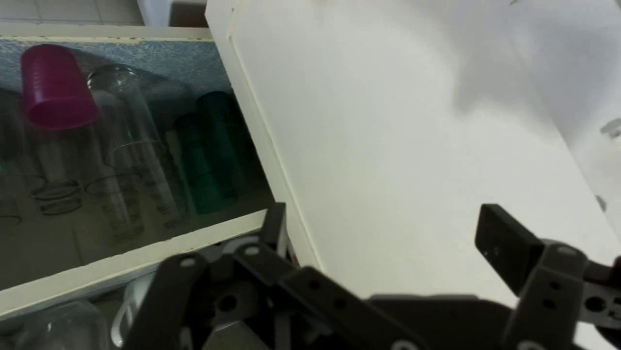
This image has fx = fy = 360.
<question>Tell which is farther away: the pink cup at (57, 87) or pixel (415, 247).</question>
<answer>the pink cup at (57, 87)</answer>
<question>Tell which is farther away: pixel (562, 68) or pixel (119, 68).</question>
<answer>pixel (119, 68)</answer>
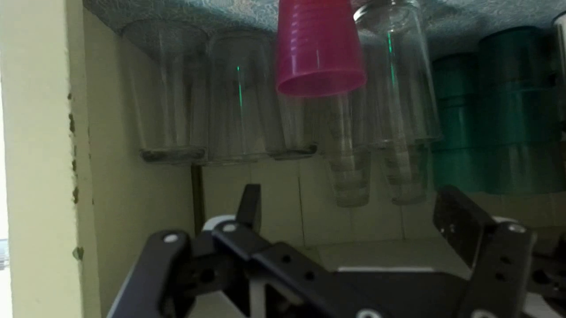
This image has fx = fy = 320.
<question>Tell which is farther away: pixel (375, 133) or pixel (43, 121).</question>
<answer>pixel (375, 133)</answer>
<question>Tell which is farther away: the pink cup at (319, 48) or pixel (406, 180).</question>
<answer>pixel (406, 180)</answer>
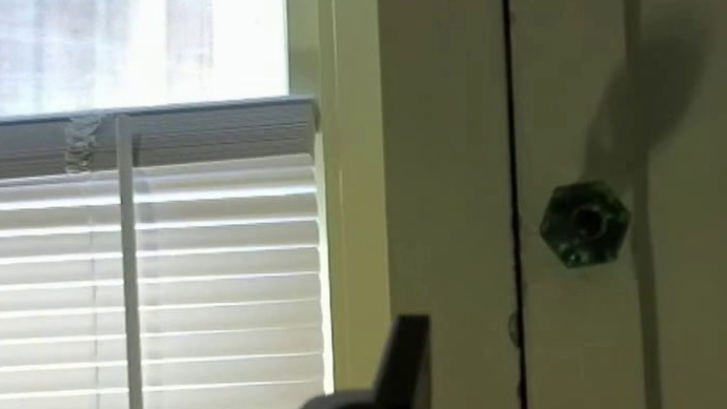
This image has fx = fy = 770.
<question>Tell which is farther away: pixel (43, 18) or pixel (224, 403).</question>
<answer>pixel (43, 18)</answer>
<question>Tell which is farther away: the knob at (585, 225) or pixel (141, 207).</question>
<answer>pixel (141, 207)</answer>
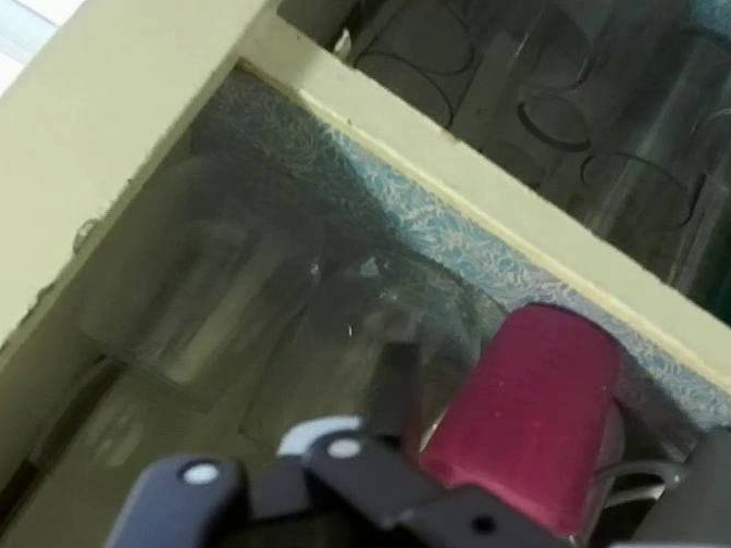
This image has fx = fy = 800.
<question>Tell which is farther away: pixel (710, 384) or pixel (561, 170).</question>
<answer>pixel (561, 170)</answer>
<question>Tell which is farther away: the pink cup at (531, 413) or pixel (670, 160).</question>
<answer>pixel (670, 160)</answer>
